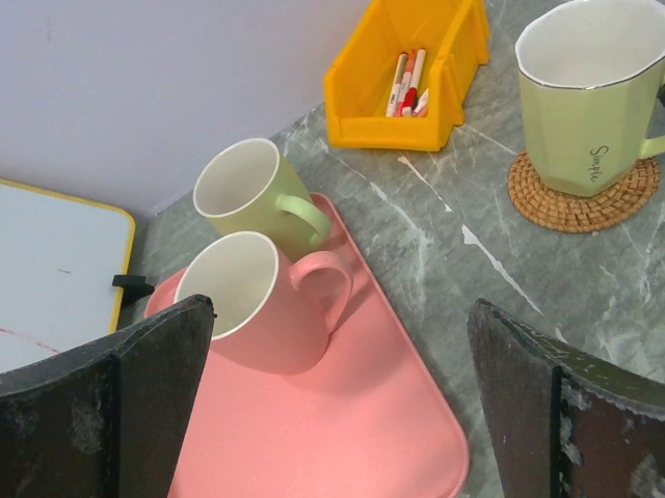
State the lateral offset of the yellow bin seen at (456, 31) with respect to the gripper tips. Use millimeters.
Right: 91mm
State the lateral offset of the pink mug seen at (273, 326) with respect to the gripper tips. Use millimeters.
Left: 47mm
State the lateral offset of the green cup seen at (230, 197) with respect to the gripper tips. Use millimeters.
Left: 105mm
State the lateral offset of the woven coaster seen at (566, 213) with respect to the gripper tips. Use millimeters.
Right: 164mm
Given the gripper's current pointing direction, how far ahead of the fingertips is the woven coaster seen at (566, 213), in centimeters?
About 15.7cm
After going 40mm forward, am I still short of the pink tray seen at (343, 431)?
No
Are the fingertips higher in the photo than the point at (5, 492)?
Yes
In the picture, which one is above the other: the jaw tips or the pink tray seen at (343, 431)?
The jaw tips
